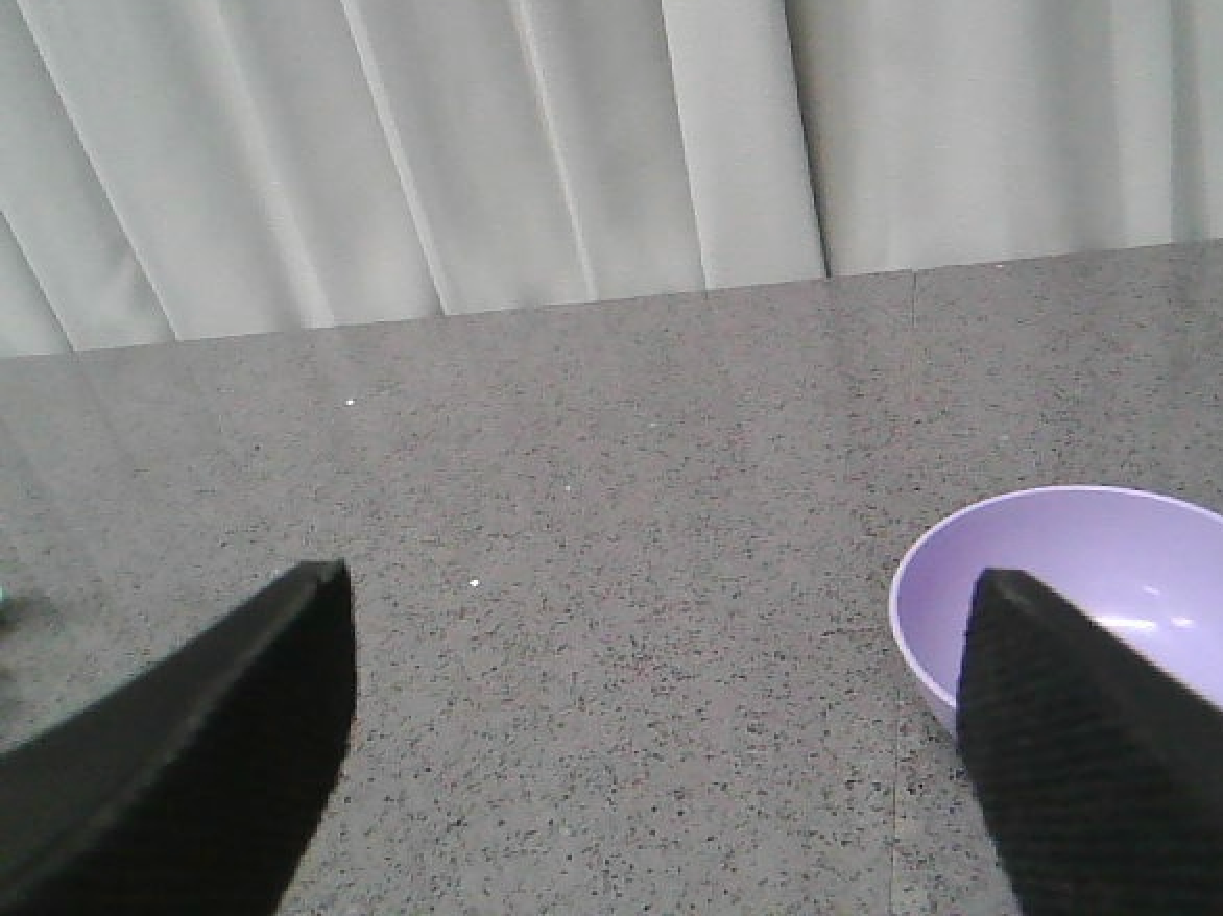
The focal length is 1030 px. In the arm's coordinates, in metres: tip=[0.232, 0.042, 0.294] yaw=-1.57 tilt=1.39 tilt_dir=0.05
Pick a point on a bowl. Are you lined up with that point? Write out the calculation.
Bowl: pixel (1190, 587)
Where the gripper would land if it went straight down: below the image
Gap right in the image ≈ 0.149 m
Gap up in the image ≈ 0.205 m
Image right, in the arm's axes = (cos(yaw), sin(yaw)) = (cos(-1.57), sin(-1.57)) = (0.001, -1.000)
Image up, in the arm's axes = (-sin(yaw), cos(yaw)) = (1.000, 0.001)
Move = gap right · image right + gap up · image up = 0.149 · (0.001, -1.000) + 0.205 · (1.000, 0.001) = (0.205, -0.149) m
Goal = tip + move = (0.232, 0.042) + (0.205, -0.149) = (0.437, -0.107) m
Distance to move = √(0.205² + (-0.149)²) = 0.253 m
Lined up (within 0.02 m)? 0.253 ≥ 0.02, so no
